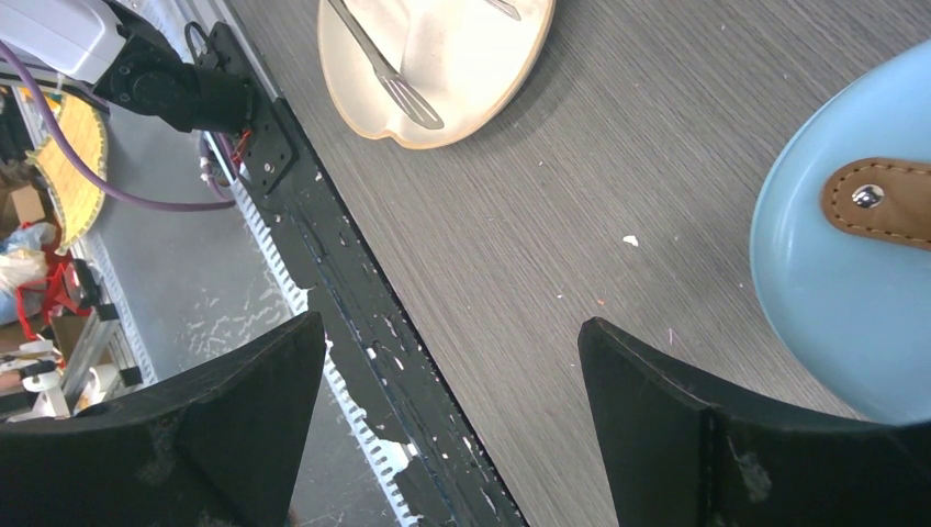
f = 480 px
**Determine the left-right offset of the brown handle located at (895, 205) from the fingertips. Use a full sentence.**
In the left-right direction, the brown handle located at (895, 205) is displaced from the claw by 4.2 inches to the right.

